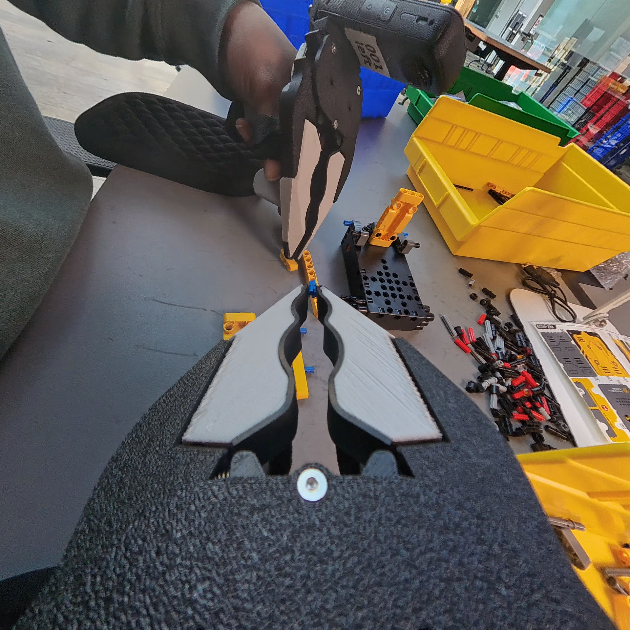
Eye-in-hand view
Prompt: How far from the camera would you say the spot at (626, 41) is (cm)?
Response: 326 cm

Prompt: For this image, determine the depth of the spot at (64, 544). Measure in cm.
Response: 12 cm

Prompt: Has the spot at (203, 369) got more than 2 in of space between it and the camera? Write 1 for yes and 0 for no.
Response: 1

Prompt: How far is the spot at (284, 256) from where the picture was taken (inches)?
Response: 10 in

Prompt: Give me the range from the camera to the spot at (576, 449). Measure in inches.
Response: 5 in

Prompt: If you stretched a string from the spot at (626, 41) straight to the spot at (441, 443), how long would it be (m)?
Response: 6.02 m

